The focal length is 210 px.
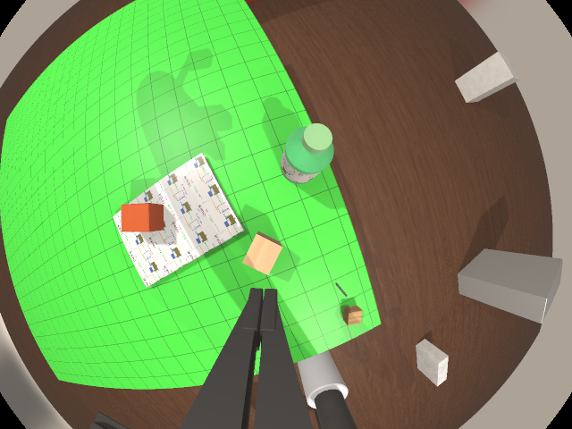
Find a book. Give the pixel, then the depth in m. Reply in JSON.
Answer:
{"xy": [185, 221], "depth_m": 0.301}

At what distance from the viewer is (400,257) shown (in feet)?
3.544

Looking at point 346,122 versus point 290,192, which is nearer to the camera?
point 290,192

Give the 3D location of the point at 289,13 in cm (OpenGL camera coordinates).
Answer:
(2.3, 147.5, -103.9)

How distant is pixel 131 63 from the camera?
11.79 inches

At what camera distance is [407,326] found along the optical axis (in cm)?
108.7

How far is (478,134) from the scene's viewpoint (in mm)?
1185

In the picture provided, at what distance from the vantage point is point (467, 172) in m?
1.153

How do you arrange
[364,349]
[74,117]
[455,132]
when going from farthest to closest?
1. [455,132]
2. [364,349]
3. [74,117]

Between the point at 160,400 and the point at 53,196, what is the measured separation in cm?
162.1

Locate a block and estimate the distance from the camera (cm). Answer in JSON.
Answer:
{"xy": [263, 253], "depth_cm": 27.0}

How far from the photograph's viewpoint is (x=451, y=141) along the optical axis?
1140 mm

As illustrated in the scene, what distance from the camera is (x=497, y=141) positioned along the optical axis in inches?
48.17

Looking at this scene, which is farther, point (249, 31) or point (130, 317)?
point (249, 31)

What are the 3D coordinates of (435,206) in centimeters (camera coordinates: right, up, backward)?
(96.3, 4.9, -111.1)

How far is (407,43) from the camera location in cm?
113.1

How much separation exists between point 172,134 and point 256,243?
9.54 inches

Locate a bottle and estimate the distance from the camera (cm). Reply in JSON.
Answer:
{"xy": [307, 153], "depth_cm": 21.8}

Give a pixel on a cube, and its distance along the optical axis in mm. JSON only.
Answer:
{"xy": [352, 315], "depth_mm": 312}

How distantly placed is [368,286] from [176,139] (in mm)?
426

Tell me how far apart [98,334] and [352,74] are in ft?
5.362
